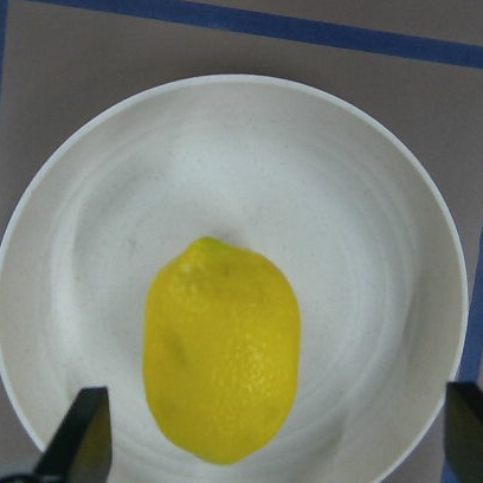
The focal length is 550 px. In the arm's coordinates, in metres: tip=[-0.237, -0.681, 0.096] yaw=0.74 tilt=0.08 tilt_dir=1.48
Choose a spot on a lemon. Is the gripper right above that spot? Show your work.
Lemon: at (221, 320)
Where the gripper would land: (262, 360)
Offset right in the picture: about -0.013 m
Offset up in the picture: about 0.014 m
Picture right, in the arm's axes = (cos(yaw), sin(yaw)) = (cos(0.74), sin(0.74)) = (0.738, 0.674)
Picture up, in the arm's axes = (-sin(yaw), cos(yaw)) = (-0.674, 0.738)
Move = offset right * picture right + offset up * picture up = -0.013 * (0.738, 0.674) + 0.014 * (-0.674, 0.738) = (-0.019, 0.002) m
Goal = tip + move = (-0.237, -0.681) + (-0.019, 0.002) = (-0.256, -0.679) m
Length of the move = sqrt((-0.019)^2 + 0.002^2) = 0.019 m
Lined up (within 0.02 m)? 0.019 < 0.02, so yes
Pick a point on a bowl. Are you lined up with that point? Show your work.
Bowl: at (263, 163)
Where the gripper would land: (262, 360)
Offset right in the picture: about 0.008 m
Offset up in the picture: about 0.068 m
Picture right, in the arm's axes = (cos(yaw), sin(yaw)) = (cos(0.74), sin(0.74)) = (0.738, 0.674)
Picture up, in the arm's axes = (-sin(yaw), cos(yaw)) = (-0.674, 0.738)
Move = offset right * picture right + offset up * picture up = 0.008 * (0.738, 0.674) + 0.068 * (-0.674, 0.738) = (-0.040, 0.056) m
Goal = tip + move = (-0.237, -0.681) + (-0.040, 0.056) = (-0.277, -0.625) m
Length of the move = sqrt((-0.040)^2 + 0.056^2) = 0.069 m
Lined up (within 0.02 m)? 0.069 >= 0.02, so no
